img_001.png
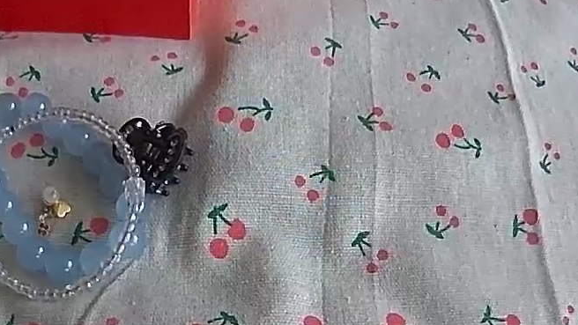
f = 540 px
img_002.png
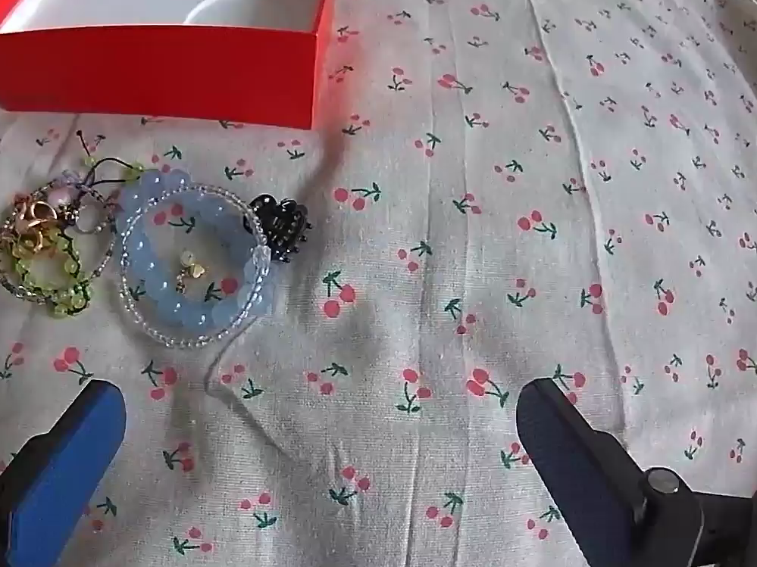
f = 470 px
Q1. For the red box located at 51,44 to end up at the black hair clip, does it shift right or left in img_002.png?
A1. Right.

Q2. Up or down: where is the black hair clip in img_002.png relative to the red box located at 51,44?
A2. Down.

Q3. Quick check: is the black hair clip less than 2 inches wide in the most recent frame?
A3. Yes.

